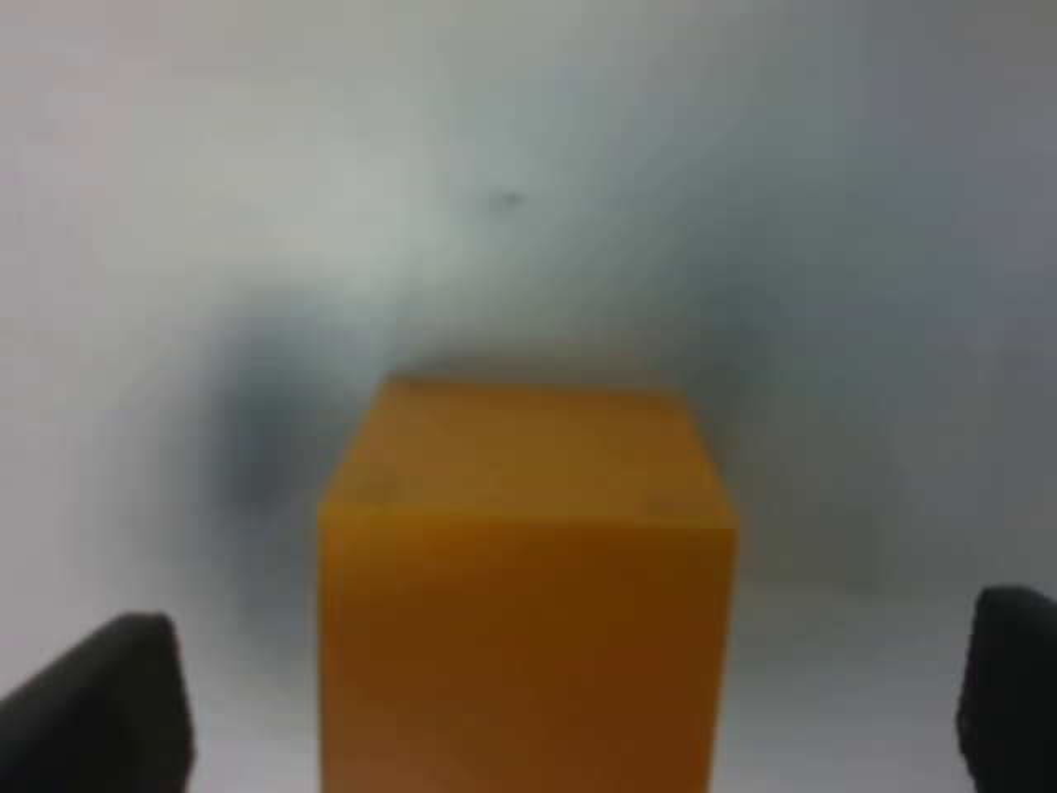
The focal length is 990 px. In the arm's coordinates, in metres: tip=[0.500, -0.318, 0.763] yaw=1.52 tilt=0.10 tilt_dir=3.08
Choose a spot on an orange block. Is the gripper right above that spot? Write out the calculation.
Orange block: at (526, 579)
Spot straight below the gripper: (563, 658)
Error right in the picture ~ -0.004 m
Error up in the picture ~ 0.019 m
Picture right, in the arm's axes = (cos(yaw), sin(yaw)) = (cos(1.52), sin(1.52)) = (0.051, 0.999)
Picture up, in the arm's axes = (-sin(yaw), cos(yaw)) = (-0.999, 0.051)
Move = error right * picture right + error up * picture up = -0.004 * (0.051, 0.999) + 0.019 * (-0.999, 0.051) = (-0.019, -0.003) m
Target = tip + move = (0.500, -0.318) + (-0.019, -0.003) = (0.481, -0.321) m
Distance to move = sqrt((-0.019)**2 + (-0.003)**2) = 0.019 m
Lined up (within 0.02 m)? 0.019 < 0.02, so yes
